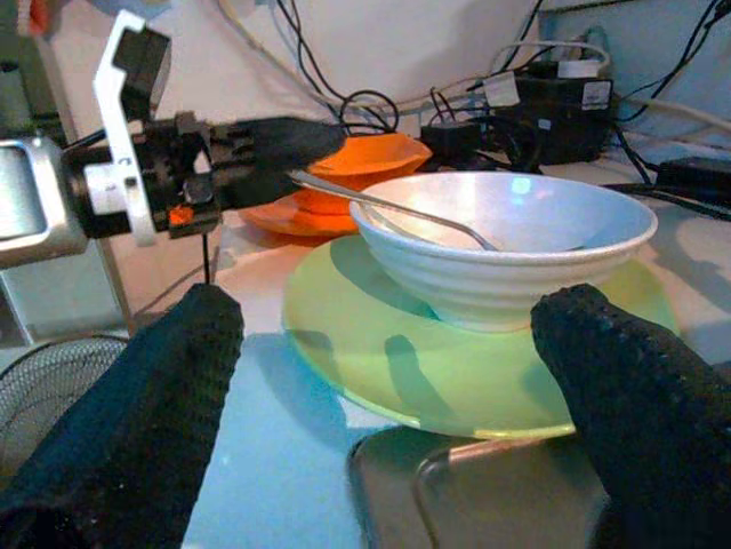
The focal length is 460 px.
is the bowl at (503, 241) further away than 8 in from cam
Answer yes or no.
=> yes
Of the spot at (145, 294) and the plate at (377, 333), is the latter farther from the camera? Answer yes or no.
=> no
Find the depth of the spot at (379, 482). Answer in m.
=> Estimated at 0.163 m.
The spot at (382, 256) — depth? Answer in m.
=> I'd say 0.232 m.
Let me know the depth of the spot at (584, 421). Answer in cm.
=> Roughly 8.4 cm.
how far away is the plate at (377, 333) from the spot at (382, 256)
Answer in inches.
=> Straight line: 1.6 in.
